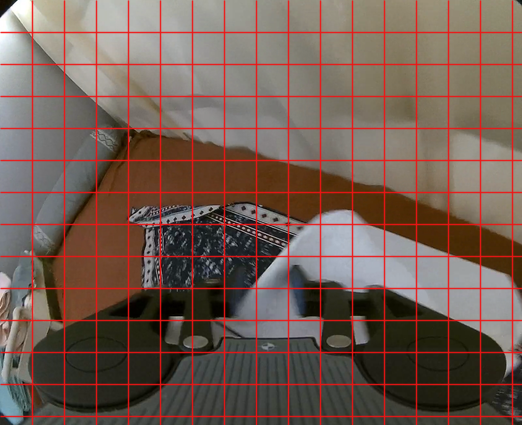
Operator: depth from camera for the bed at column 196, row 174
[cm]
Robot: That's 50.0 centimetres.
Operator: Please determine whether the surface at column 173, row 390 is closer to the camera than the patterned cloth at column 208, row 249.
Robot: yes
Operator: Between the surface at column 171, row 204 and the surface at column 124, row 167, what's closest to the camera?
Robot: The surface at column 171, row 204 is closer.
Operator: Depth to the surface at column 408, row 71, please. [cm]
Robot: Looks like 15.1 centimetres.
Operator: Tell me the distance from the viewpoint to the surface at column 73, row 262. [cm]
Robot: That's 56.3 centimetres.
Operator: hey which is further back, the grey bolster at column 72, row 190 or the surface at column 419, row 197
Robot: The grey bolster at column 72, row 190, by depth.
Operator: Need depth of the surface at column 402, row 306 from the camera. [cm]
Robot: Somewhere near 7.1 centimetres.
